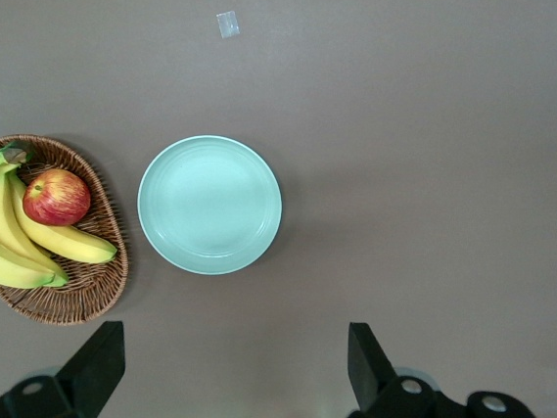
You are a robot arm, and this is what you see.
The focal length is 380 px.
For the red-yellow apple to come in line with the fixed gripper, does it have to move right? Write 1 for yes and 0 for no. 1
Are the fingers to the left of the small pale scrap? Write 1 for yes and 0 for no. 0
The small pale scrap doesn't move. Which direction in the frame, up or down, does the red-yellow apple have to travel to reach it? Up
